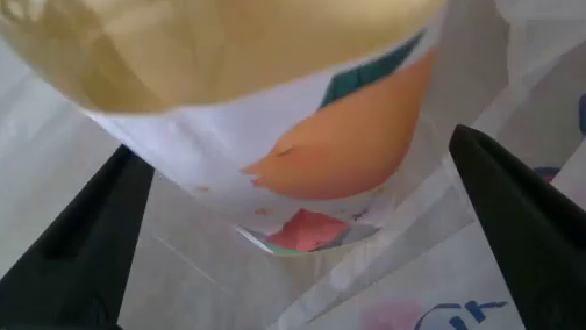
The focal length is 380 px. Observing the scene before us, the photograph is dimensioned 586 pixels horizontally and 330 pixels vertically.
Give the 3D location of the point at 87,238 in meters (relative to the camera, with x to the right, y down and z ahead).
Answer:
(-0.044, 0.016, 0.078)

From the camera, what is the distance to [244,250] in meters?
0.154

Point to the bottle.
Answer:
(249, 80)

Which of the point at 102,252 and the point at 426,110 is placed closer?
the point at 102,252

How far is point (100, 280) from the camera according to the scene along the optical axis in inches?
3.17

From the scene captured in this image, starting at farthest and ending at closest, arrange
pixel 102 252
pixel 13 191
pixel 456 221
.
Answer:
pixel 13 191 > pixel 456 221 > pixel 102 252

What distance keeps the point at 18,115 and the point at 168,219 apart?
0.436 ft

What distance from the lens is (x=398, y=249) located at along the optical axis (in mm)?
142

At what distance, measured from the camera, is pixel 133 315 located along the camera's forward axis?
5.94 inches

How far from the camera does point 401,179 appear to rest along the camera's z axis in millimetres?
154

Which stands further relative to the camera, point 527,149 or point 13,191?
point 13,191

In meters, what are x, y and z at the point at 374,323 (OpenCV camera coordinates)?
(0.027, 0.053, 0.128)

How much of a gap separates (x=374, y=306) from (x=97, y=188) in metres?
0.097

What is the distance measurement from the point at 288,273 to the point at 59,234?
0.089m

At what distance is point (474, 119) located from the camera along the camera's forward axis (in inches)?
6.23

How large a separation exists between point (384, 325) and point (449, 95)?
0.098 metres

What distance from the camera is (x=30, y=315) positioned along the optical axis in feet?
0.207

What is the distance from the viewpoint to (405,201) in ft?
0.493
